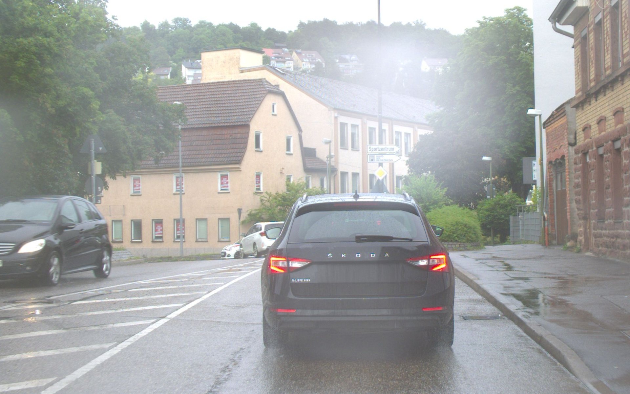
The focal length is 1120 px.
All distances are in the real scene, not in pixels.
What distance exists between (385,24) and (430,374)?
3590 centimetres

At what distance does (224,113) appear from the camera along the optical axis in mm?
75750

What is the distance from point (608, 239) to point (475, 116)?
2132 inches

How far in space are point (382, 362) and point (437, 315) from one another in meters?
0.65

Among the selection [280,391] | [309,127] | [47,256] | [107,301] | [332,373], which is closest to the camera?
[280,391]

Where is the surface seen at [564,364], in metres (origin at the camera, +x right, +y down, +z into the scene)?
(2.18, 1.48, 9.76)

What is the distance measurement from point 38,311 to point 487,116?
64.7 metres

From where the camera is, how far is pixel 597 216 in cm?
2630

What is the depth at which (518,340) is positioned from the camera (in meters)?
11.3

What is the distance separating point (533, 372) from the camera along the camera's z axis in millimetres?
9434

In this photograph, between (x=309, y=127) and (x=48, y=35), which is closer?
(x=48, y=35)

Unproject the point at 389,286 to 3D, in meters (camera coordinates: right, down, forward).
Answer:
(0.63, 0.76, 9.22)

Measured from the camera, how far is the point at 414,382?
9.09 m

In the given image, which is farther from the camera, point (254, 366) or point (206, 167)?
point (206, 167)

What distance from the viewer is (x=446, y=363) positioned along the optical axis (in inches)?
370

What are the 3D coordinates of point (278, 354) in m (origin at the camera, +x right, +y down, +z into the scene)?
(-0.30, 1.40, 9.80)

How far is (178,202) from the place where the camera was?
76.0 m

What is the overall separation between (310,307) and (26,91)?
21.9 metres

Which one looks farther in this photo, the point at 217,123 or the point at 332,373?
the point at 217,123

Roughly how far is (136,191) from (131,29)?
2810cm

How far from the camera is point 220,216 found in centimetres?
7421

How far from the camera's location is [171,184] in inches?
3003

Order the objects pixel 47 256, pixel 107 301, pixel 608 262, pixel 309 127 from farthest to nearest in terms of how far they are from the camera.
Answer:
pixel 309 127 > pixel 608 262 > pixel 47 256 > pixel 107 301
